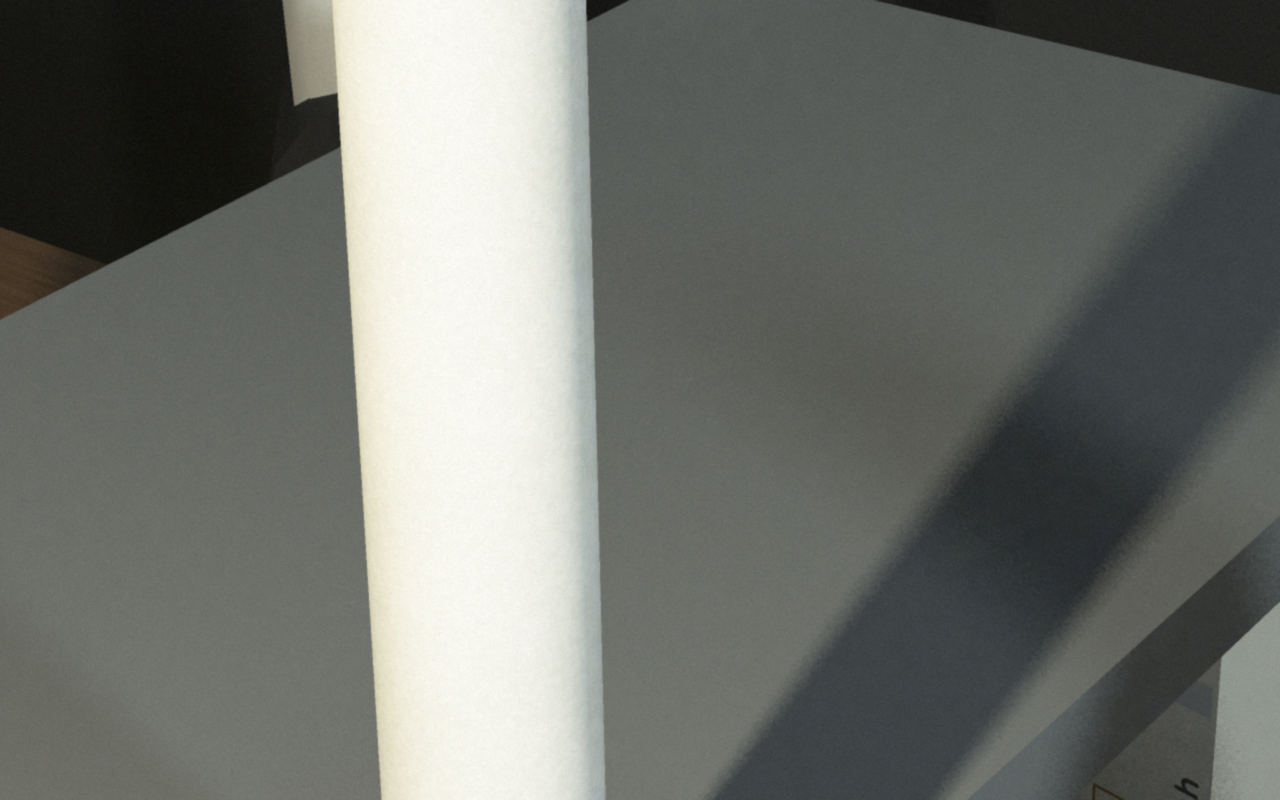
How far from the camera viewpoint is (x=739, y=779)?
394 mm

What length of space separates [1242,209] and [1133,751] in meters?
0.090

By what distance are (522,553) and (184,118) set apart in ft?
2.846

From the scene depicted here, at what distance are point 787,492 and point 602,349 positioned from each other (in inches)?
2.00

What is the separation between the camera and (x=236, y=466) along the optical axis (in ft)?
1.524

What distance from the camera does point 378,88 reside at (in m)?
0.265

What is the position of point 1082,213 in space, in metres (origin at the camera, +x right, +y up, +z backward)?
(0.071, 0.030, -0.535)

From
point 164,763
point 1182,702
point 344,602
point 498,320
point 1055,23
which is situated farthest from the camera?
point 1055,23

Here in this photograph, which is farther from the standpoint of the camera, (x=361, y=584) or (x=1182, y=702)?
(x=1182, y=702)

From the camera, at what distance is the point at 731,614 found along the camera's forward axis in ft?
1.403

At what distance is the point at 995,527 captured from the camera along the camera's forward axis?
446mm

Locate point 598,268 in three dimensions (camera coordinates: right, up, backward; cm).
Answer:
(-0.6, 2.0, -51.9)

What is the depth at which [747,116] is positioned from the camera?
0.572 m

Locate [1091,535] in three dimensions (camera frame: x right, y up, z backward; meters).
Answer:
(0.060, -0.018, -0.444)

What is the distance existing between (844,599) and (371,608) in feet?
0.479

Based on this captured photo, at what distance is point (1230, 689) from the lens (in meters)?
0.528

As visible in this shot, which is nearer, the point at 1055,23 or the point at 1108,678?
the point at 1108,678

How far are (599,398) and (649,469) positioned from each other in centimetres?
2.3

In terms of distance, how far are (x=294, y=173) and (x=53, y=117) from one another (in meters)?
0.641

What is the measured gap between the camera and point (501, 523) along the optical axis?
28.1 centimetres

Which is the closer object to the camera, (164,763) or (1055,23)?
(164,763)

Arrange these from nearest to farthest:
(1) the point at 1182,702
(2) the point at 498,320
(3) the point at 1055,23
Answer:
1. (2) the point at 498,320
2. (1) the point at 1182,702
3. (3) the point at 1055,23

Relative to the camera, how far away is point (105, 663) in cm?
41.9
